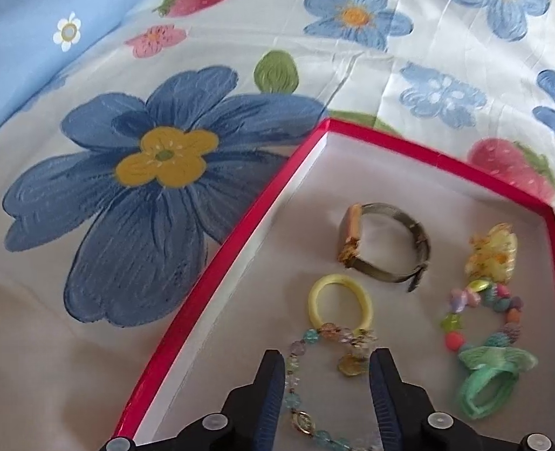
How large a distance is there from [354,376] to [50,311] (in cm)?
17.8

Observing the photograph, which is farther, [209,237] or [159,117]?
[159,117]

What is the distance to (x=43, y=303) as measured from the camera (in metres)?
0.16

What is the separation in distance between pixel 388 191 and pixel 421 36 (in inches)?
11.66

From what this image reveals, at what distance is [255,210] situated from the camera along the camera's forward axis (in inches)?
7.64

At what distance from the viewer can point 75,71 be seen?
1.100 ft

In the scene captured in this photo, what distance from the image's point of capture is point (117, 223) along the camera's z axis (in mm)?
208

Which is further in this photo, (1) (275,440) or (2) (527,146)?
(2) (527,146)

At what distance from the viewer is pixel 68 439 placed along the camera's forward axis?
0.369ft

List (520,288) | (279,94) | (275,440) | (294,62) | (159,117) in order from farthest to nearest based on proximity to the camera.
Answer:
1. (294,62)
2. (279,94)
3. (159,117)
4. (520,288)
5. (275,440)

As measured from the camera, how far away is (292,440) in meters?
0.13

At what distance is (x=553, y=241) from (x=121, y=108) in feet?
1.33

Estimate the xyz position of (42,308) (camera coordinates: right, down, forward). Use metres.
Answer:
(-0.145, 0.042, 0.161)

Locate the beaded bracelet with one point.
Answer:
(321, 390)

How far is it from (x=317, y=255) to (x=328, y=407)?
3.58 inches

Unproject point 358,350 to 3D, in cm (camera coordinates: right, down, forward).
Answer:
(4.1, 6.4, 15.8)

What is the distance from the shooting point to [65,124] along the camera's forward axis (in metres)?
0.27

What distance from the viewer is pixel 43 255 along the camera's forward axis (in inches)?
7.34

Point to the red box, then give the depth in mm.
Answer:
[223, 249], 172 mm
